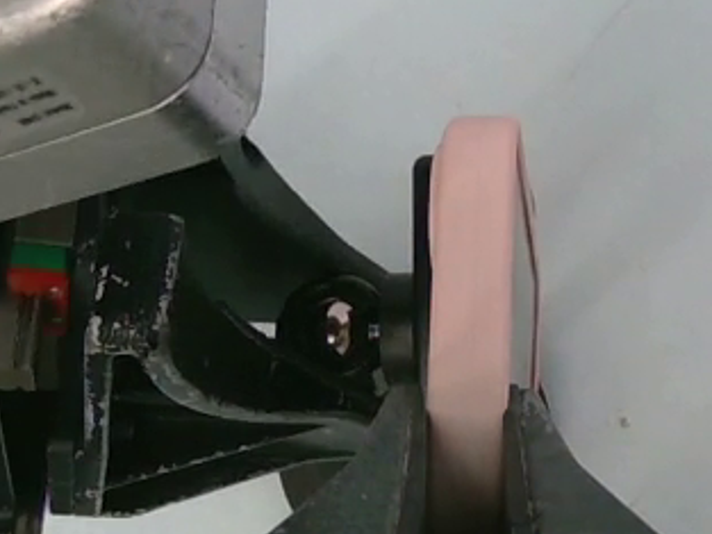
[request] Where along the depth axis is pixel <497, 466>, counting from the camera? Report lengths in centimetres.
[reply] 12.7
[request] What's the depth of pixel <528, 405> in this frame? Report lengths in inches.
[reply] 5.1
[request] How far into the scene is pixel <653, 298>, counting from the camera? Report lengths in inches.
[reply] 14.5
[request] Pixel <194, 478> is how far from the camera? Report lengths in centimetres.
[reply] 21.2
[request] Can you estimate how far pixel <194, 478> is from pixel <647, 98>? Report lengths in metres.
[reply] 0.282
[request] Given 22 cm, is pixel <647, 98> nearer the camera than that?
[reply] No
